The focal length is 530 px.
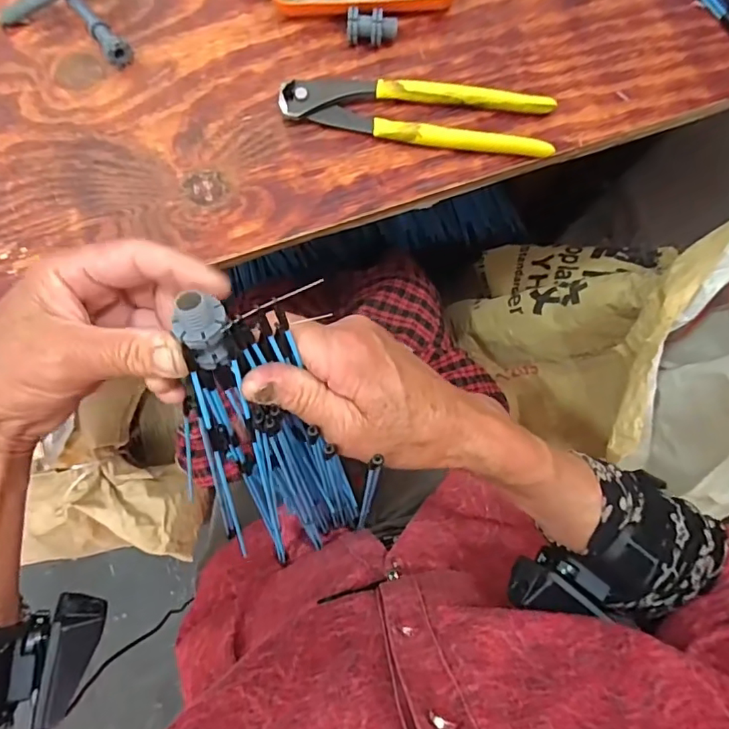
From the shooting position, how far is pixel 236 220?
39.1cm

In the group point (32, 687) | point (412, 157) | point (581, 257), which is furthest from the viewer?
point (581, 257)

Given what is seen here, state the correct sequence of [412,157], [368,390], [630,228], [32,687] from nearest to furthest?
[368,390]
[32,687]
[412,157]
[630,228]

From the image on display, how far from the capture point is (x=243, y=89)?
1.347 ft

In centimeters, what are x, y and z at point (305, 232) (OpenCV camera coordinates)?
(-4.4, -9.8, 39.2)

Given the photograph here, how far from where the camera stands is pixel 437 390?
0.27 m

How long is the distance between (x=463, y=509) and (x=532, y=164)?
0.32 m

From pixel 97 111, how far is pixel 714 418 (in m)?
0.69

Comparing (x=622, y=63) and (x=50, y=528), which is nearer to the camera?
(x=622, y=63)

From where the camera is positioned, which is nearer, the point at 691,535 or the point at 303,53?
the point at 691,535

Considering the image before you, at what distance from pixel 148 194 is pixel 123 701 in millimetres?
1122

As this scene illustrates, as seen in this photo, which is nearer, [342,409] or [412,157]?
[342,409]

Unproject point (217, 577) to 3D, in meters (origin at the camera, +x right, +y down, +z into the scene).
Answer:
(-0.142, 0.205, 0.508)

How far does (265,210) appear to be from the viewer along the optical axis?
393 mm

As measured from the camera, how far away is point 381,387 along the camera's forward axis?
0.847 ft

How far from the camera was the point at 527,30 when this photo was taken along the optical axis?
42.5 centimetres

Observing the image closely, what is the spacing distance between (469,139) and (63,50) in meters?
0.33

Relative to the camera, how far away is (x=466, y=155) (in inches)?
15.95

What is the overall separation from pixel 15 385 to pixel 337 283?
0.49 metres

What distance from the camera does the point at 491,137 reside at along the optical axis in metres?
0.39

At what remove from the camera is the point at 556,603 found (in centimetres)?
32.4

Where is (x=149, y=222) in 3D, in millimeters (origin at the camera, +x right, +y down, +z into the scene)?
(-159, -105, 391)

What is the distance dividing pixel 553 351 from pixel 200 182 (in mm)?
541
